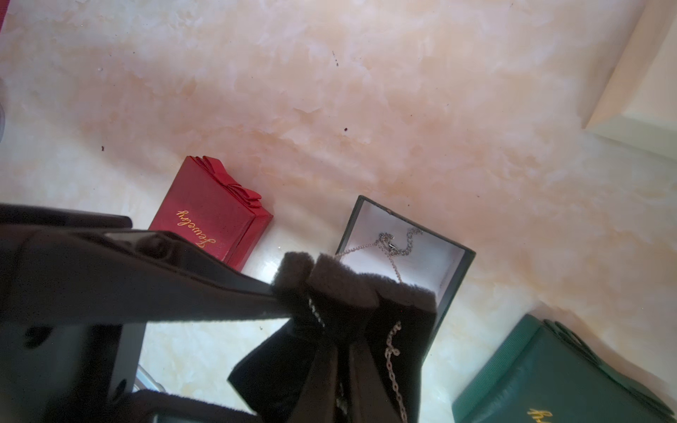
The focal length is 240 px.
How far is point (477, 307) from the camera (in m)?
0.17
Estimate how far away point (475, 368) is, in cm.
17.0
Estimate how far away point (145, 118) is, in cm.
26.2
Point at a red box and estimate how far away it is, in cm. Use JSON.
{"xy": [210, 210], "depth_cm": 19.1}
